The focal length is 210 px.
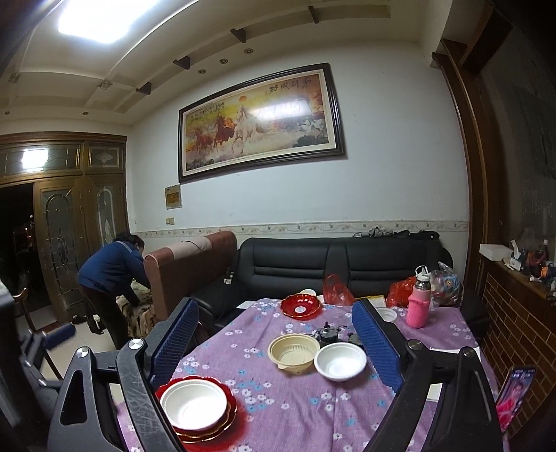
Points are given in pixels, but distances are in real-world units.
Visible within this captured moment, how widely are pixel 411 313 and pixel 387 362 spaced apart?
26.71 inches

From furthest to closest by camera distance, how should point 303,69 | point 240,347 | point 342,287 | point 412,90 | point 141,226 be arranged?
point 141,226
point 303,69
point 412,90
point 342,287
point 240,347

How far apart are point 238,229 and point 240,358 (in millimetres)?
1714

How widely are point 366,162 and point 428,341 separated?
153.3 cm

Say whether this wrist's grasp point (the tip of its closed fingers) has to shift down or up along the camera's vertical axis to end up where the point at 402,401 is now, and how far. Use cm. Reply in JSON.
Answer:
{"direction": "down", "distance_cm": 2.0}

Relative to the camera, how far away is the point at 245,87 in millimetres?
1860

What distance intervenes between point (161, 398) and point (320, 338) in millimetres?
470

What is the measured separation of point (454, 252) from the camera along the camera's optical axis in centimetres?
139.2

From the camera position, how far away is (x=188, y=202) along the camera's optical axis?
239.0cm

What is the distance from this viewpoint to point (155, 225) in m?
2.72

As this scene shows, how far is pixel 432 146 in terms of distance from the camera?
4.453 ft

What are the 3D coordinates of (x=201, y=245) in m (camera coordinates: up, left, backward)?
(-0.051, 0.607, -1.695)

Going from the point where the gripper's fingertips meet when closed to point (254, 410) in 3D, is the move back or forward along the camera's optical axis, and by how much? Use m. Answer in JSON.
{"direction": "forward", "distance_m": 0.240}

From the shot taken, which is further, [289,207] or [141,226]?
[141,226]

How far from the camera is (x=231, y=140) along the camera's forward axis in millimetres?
2032

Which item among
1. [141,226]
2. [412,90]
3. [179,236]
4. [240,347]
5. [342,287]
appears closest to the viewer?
[240,347]

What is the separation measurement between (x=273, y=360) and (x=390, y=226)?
1.56m

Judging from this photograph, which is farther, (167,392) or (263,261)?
(263,261)

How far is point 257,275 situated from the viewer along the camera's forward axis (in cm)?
181.3

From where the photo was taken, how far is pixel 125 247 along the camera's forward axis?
134.6 centimetres

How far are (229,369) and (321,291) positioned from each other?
117.7 cm

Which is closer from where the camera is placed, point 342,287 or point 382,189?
point 342,287

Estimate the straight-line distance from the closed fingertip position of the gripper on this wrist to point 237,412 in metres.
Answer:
0.43

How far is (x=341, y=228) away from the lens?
1.81 meters

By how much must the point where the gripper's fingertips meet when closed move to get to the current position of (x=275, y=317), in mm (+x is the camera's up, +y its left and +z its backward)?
(-265, -1, -658)

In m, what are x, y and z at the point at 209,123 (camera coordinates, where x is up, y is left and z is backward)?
(1.321, 0.750, -2.097)

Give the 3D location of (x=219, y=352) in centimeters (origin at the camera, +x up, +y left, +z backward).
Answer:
(-34.9, 17.3, -58.1)
